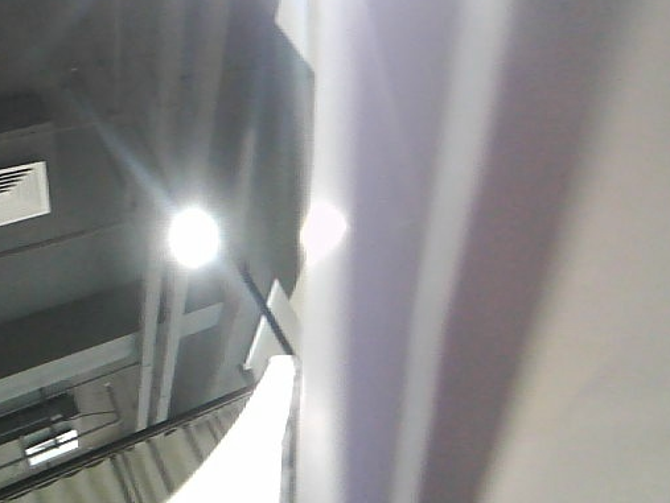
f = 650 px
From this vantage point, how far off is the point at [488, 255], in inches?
5.3 inches
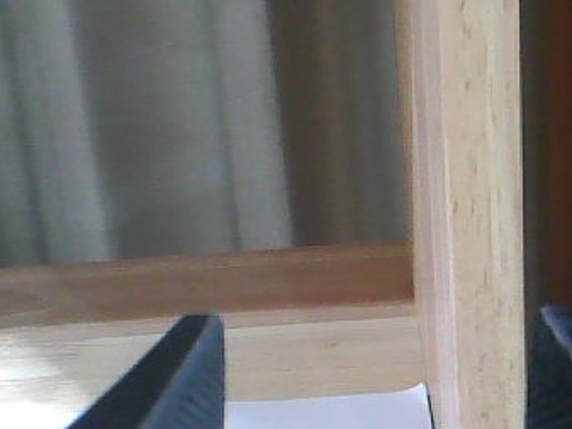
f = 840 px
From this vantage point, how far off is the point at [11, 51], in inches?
22.4 inches
